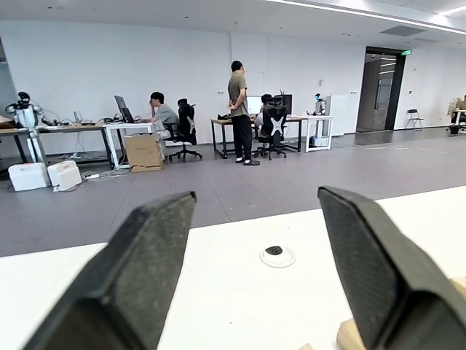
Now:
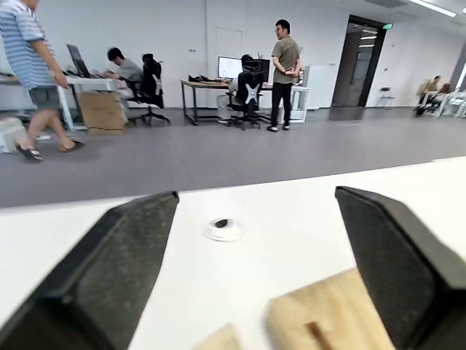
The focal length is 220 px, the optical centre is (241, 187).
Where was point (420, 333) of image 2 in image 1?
on the gripper
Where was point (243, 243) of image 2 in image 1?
[298, 269]
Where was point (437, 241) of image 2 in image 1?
on the gripper
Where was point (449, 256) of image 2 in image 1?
on the gripper
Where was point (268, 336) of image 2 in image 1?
out of view
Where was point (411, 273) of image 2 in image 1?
on the gripper
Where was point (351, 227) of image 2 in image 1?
on the gripper
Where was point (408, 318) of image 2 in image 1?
on the gripper
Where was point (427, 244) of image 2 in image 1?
on the gripper
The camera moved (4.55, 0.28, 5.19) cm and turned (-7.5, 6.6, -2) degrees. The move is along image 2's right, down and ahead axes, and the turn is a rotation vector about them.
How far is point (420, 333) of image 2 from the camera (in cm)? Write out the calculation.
In image 1: it moves with the camera, so can't triangulate
Estimated depth ≈ 5.3 cm
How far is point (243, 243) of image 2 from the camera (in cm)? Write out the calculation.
In image 1: (298, 269)
Lens distortion: small
With the camera's turn undone = (298, 269) rotated by (7.5, -6.6, 2) degrees = (268, 238)
Disparity in x = 268 − 243 = 25 px
Pixels from centre = 268 − 241 = 27 px
Depth = (focal length × move right − pixels from centre × move ahead) ÷ disparity = (220 × 4.55 − 27 × 5.19) ÷ 25 = (1001 − 140.13) ÷ 25 = 860.87 ÷ 25 = 34.4 cm
